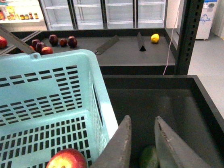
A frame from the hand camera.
1. How far left or right, up or down, and forward or back must the fingertips move to reach the dark green oval fruit @ (149, 162)? Round it.
right by 5 cm, then down by 35 cm, then forward by 21 cm
